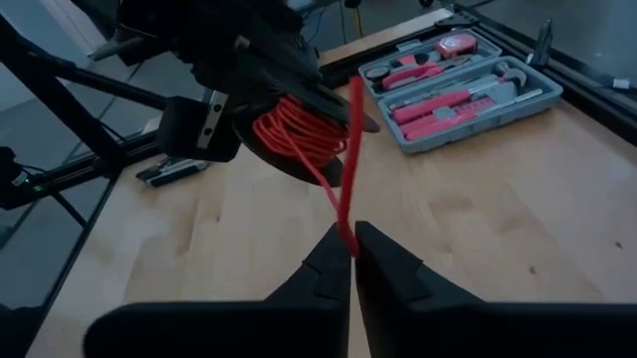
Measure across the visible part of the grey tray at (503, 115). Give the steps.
True size ≈ 20.2 cm
Edge pixels: (389, 128), (544, 75)
Apparent size = √((544 - 389)² + (128 - 75)²) = 164 px
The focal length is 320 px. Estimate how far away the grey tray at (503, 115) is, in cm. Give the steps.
Distance = focal length × true size / apparent size = 320 × 20.2 / 164 = 39.4 cm
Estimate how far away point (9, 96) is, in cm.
380.0
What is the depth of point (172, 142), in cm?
23.3
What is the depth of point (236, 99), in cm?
23.8
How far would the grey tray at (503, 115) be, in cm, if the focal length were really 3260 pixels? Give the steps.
Distance = focal length × true size / apparent size = 3260 × 20.2 / 164 = 401.5 cm
